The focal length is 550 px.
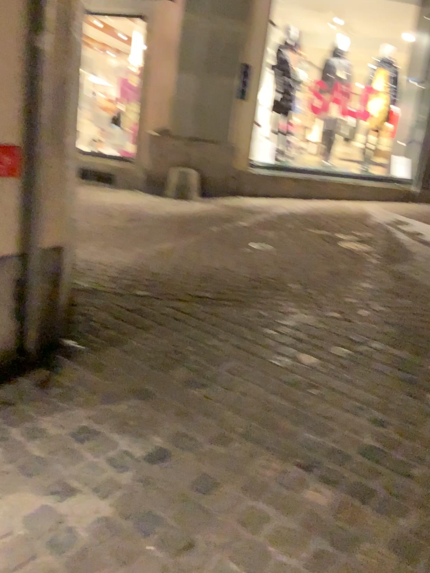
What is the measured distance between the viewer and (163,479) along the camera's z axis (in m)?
1.74

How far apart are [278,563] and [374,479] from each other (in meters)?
0.47

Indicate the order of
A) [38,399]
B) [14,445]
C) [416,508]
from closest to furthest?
1. [416,508]
2. [14,445]
3. [38,399]

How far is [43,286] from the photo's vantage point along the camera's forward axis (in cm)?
244

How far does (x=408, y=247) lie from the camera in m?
4.79

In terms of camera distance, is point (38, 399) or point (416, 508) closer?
point (416, 508)

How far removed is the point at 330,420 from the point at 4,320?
1.37 meters

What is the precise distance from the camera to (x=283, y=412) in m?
2.10

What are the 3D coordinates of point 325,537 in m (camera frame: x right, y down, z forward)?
(0.31, 0.70, 1.57)

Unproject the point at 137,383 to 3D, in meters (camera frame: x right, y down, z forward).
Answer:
(-0.31, 0.38, 2.22)

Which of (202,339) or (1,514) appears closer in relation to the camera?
(1,514)

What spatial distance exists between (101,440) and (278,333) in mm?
1134

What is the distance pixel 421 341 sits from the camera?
2800 millimetres

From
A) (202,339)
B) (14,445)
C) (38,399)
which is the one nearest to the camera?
(14,445)

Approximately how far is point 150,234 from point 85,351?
90.7 inches

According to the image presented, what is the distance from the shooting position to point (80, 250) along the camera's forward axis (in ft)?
12.9

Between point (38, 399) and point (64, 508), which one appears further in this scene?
point (38, 399)

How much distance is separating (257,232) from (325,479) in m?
3.37

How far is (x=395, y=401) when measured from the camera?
2.23m

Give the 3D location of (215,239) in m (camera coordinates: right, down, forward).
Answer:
(0.01, -0.39, 4.57)

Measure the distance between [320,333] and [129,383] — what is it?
104 cm

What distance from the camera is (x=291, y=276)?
367cm

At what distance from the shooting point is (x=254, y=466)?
5.96 ft
